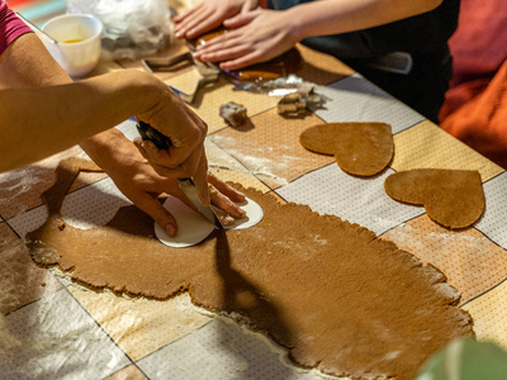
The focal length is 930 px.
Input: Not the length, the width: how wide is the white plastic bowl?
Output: approx. 0.09m
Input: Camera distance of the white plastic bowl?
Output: approx. 1.34m
